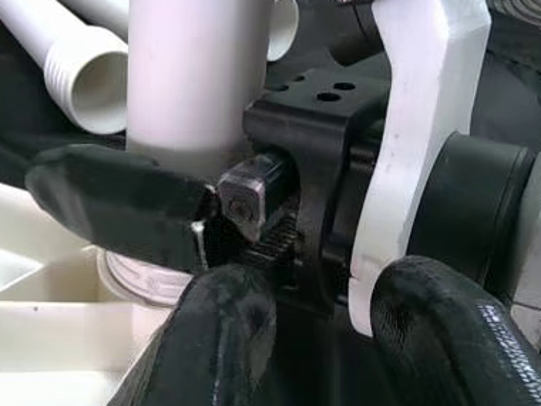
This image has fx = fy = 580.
Query: Identify whichever of pixel x=493, y=336 and pixel x=528, y=174 lies farther from the camera. Tell me briefly.
Result: Pixel x=528, y=174, by depth.
Query: Tell me if pixel x=369, y=97 is farther away than pixel x=147, y=278.
Result: No.
Query: Find the distance between pixel x=205, y=194 and the camera. [mm] Answer in a sentence.
Result: It's 115 millimetres away.
Query: Is pixel x=219, y=51 more than 61 millimetres from where the picture was taken?
Result: Yes.
Query: depth of pixel x=209, y=16
[mm] Tell me briefly.
Result: About 121 millimetres from the camera.
